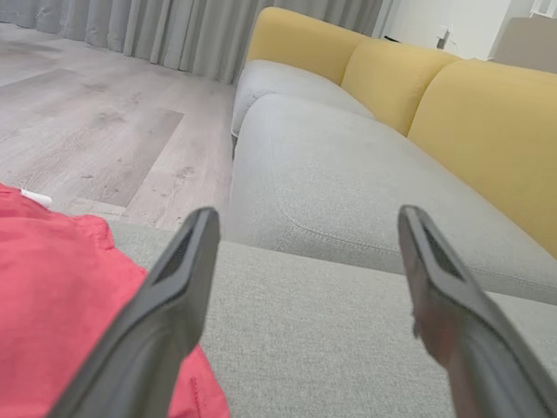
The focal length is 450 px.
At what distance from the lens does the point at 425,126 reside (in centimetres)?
154.6

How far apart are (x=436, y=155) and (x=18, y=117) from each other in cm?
144.9

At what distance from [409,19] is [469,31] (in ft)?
2.807

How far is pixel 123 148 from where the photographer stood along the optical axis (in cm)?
163.7

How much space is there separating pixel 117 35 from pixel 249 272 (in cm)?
346.6

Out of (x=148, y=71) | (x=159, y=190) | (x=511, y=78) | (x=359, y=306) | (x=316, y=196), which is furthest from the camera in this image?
(x=148, y=71)

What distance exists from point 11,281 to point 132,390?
0.682ft

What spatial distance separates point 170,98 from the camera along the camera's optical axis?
2.538 meters

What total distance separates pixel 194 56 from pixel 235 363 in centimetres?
348.9

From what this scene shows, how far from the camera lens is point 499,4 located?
1.782 m

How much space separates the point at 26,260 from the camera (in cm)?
25.9

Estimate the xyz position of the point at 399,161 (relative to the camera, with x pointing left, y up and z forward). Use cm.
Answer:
(-27.7, 10.8, 101.9)

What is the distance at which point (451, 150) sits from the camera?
4.390 ft

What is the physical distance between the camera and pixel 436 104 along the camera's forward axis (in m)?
1.519

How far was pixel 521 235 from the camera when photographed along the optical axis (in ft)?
2.681

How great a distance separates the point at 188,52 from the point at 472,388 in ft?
12.056

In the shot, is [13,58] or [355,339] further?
[13,58]

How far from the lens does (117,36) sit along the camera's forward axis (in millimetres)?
3371

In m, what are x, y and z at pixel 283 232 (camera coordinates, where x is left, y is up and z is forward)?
(-0.007, -0.032, 0.640)

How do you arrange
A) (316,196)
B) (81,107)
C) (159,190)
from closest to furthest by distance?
1. (316,196)
2. (159,190)
3. (81,107)

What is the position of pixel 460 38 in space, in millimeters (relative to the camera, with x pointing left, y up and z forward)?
(-859, 808, 2057)

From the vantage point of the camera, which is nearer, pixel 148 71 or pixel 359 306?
pixel 359 306
